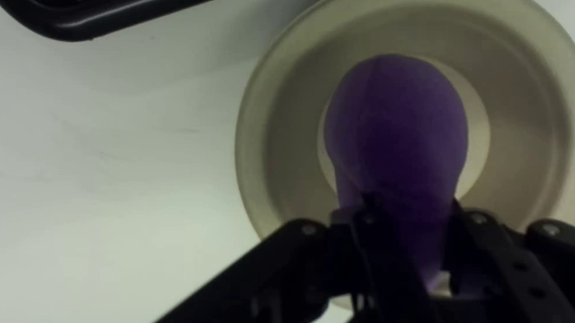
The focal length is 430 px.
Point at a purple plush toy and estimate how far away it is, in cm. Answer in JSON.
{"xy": [396, 119], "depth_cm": 13.5}
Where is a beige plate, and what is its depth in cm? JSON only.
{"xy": [442, 17], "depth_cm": 17.5}
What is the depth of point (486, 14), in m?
0.172
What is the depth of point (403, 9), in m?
0.172
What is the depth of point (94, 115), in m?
0.226
